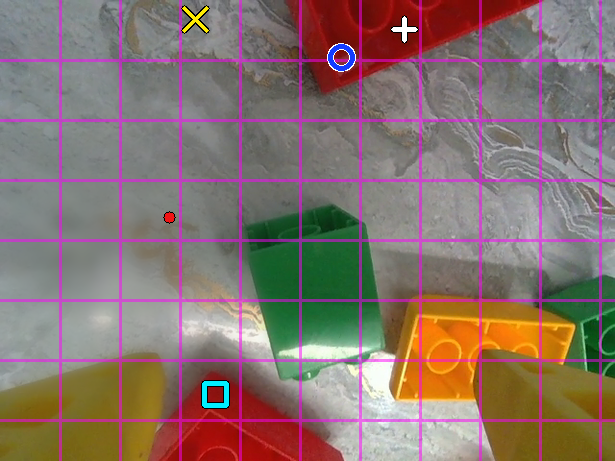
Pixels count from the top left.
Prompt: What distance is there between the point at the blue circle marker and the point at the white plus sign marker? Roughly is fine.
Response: I'd say 2 cm.

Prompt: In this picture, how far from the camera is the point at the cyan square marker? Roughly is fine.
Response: Estimated at 12 cm.

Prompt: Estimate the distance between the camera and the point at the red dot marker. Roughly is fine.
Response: It's roughly 12 cm from the lens.

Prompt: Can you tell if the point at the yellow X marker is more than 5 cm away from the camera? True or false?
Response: True.

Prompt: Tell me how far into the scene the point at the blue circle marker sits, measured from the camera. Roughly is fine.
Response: It's about 11 cm away.

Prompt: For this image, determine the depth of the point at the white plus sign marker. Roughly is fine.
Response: I'd say 10 cm.

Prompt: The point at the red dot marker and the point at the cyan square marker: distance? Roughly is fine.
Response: roughly 6 cm

